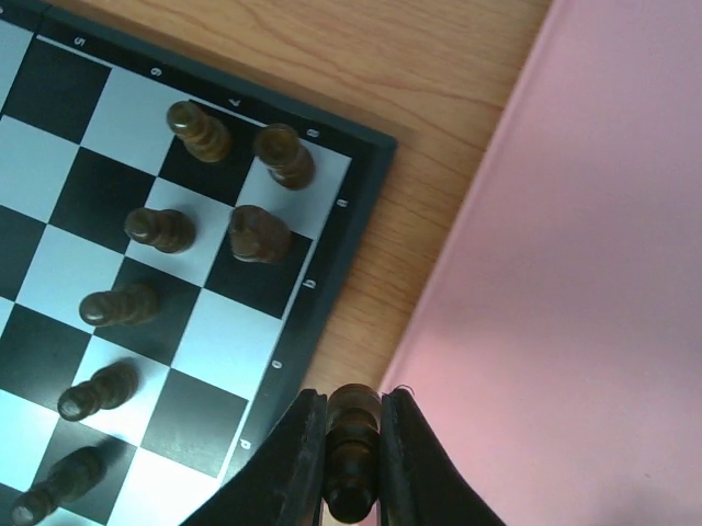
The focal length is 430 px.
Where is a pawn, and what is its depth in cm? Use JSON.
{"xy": [203, 134], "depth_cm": 13.9}
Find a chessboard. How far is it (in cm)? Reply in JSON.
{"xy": [91, 153], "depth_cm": 15.9}
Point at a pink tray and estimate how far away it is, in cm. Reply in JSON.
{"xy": [550, 358], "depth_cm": 16.9}
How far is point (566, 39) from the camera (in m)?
0.171
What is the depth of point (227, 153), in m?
0.158
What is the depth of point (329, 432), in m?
0.091
